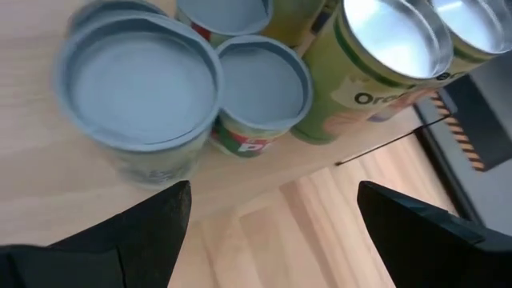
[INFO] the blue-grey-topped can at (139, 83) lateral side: left
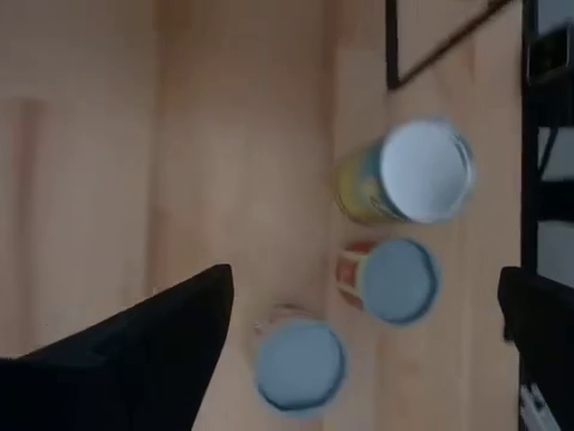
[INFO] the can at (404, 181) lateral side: right
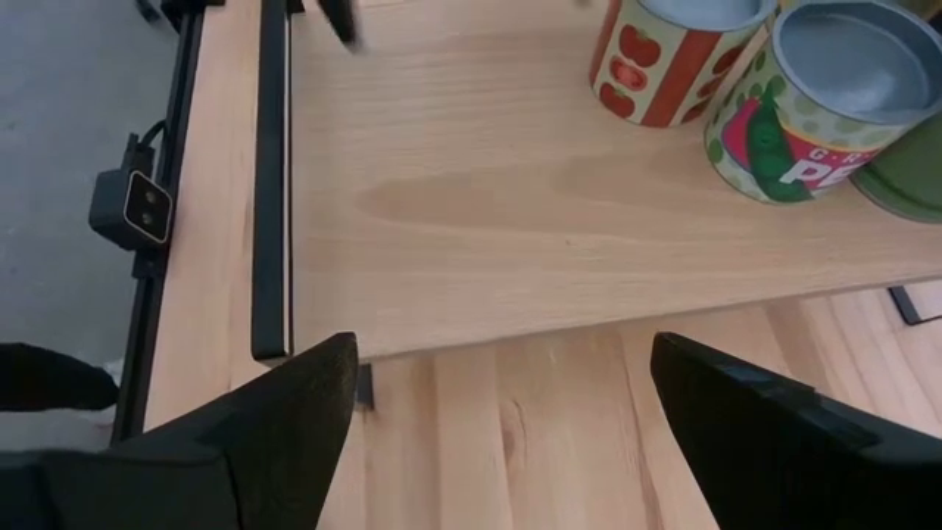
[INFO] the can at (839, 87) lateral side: right
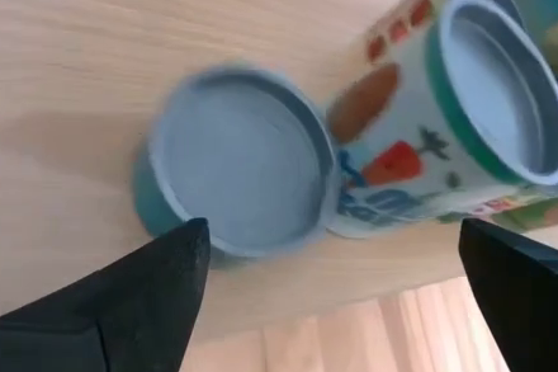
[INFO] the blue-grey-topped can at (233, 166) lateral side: left
